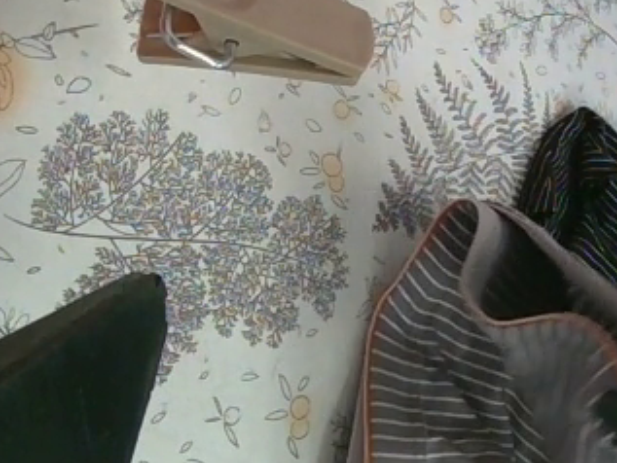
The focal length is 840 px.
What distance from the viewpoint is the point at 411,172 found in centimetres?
37.6

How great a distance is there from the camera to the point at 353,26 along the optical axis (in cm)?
20.9

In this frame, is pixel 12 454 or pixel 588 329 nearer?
pixel 12 454

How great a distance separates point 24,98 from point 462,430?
20.7 centimetres

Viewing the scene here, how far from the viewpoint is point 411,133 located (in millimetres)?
376

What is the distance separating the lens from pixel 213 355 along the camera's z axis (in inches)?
11.97

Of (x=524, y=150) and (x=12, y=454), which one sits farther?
(x=524, y=150)

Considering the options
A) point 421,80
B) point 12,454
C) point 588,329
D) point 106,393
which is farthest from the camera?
point 421,80

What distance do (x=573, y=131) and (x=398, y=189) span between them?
140 millimetres

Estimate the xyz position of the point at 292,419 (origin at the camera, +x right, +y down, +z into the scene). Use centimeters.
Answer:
(-0.4, 7.1, 32.7)

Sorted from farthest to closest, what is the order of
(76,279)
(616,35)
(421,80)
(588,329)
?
1. (616,35)
2. (421,80)
3. (588,329)
4. (76,279)

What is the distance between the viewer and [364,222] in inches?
13.97

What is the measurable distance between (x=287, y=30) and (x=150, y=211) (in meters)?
0.109

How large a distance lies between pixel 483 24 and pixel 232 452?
242mm

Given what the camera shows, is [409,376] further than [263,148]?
Yes

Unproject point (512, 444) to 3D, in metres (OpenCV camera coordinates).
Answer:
(0.087, 0.090, 0.351)

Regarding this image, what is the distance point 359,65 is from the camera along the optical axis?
0.205 meters

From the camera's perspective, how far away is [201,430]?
0.985ft

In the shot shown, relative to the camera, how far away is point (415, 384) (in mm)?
344

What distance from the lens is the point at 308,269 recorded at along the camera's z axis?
0.335 meters

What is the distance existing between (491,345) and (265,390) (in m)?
0.093

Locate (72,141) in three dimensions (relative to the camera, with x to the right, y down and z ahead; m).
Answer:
(-0.072, -0.029, 0.272)

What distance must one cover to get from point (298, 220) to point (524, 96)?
17.4 centimetres
